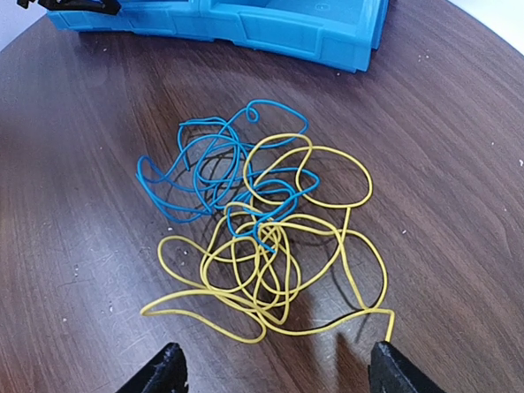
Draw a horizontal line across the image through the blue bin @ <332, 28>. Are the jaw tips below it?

Yes.

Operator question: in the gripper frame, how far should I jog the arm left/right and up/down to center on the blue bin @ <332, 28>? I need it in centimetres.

Right: 4.2 cm and up: 12.6 cm.

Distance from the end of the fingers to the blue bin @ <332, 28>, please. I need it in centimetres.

21.3 cm.

